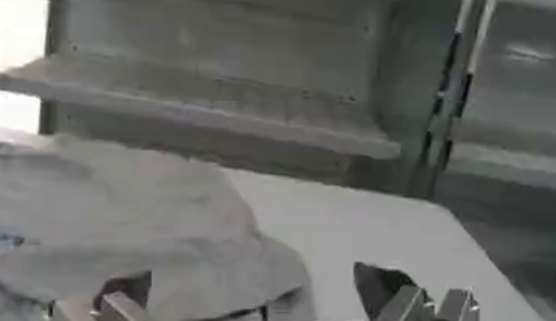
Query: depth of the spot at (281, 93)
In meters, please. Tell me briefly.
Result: That's 1.4 meters.
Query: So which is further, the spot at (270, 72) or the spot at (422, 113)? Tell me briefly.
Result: The more distant is the spot at (270, 72).
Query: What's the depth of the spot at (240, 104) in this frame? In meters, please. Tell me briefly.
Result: Around 1.2 meters.
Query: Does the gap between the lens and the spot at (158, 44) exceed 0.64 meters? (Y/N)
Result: Y
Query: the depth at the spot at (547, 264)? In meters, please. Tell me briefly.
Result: Roughly 1.5 meters from the viewpoint.
